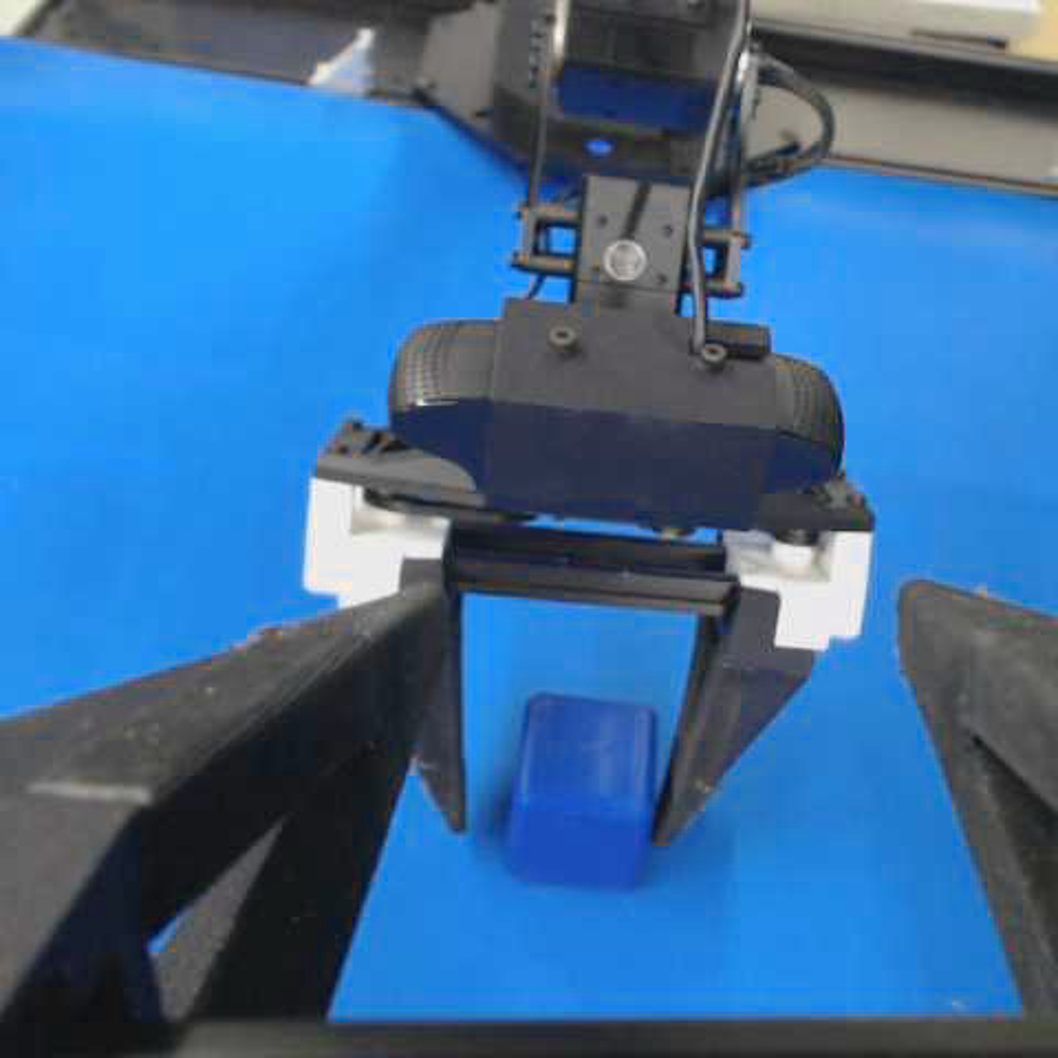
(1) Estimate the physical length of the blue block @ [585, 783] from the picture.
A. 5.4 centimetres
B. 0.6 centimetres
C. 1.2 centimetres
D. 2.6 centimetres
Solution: A
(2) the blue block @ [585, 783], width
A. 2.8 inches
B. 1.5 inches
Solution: B
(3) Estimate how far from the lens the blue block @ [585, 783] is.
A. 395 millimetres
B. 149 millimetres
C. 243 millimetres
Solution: A
